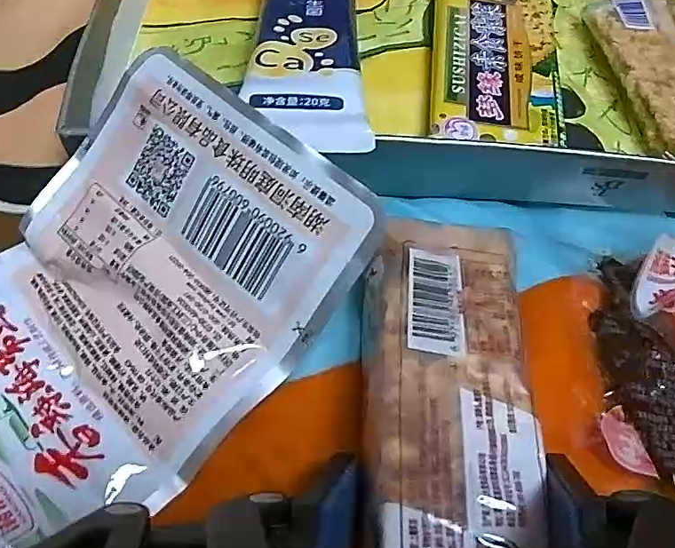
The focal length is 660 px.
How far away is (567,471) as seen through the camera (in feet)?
0.414

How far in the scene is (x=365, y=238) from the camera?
0.531 ft

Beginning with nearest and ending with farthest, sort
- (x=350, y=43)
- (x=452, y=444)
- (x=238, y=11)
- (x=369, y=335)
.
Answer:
(x=452, y=444)
(x=369, y=335)
(x=350, y=43)
(x=238, y=11)

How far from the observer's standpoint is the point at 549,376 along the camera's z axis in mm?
177

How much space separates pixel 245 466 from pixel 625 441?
0.102m

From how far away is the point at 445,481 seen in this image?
0.422 ft

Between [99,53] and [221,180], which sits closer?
[221,180]

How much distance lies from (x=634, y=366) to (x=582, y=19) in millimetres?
188

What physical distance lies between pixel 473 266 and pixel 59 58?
7.80 inches

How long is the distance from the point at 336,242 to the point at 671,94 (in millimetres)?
168

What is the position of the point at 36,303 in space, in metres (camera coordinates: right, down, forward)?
(-0.090, 0.008, 0.182)

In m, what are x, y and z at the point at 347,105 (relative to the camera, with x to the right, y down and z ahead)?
(0.002, -0.052, 0.199)

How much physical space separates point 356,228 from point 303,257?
15 mm

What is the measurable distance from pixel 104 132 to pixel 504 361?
0.443 feet

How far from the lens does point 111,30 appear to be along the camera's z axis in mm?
235

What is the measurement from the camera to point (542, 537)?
12.2 cm

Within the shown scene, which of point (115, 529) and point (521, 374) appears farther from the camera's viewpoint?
point (521, 374)

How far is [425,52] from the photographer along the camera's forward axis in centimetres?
26.2

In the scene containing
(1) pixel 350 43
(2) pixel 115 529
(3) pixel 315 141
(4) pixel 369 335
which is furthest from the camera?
(1) pixel 350 43

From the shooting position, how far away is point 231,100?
172mm

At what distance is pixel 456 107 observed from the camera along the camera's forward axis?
233mm

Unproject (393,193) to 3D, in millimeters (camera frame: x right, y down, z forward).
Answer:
(18, -27, 219)
